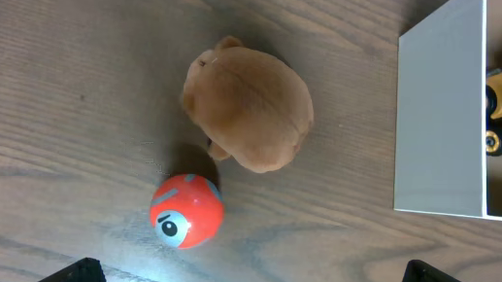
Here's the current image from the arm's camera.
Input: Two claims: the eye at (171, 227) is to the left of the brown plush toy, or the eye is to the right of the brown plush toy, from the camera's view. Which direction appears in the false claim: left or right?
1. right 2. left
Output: 1. right
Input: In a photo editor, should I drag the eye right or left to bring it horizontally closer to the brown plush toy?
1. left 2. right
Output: 2. right
